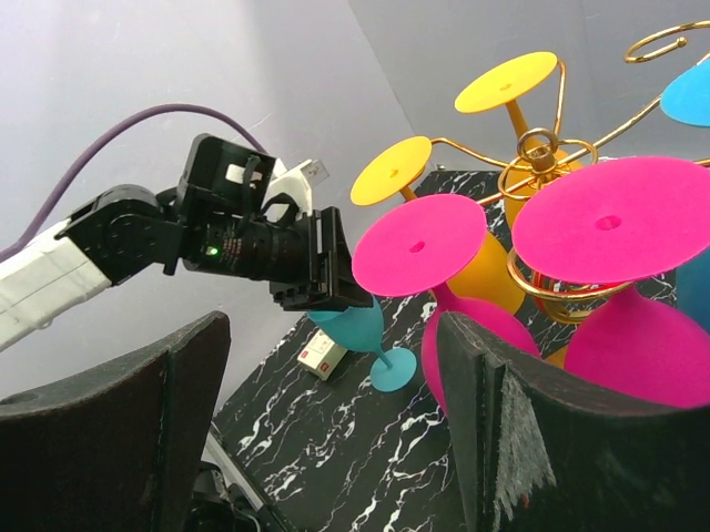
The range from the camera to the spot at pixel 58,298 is 33.2 cm.
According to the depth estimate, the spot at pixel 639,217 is 16.5 cm from the camera.
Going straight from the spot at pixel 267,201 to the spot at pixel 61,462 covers 37.6 cm.
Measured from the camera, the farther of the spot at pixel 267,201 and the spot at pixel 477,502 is the spot at pixel 267,201.
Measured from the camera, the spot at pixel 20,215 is 59.6 cm away.
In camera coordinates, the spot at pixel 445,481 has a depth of 48.3 cm.
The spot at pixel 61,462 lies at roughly 6.0 cm from the camera.
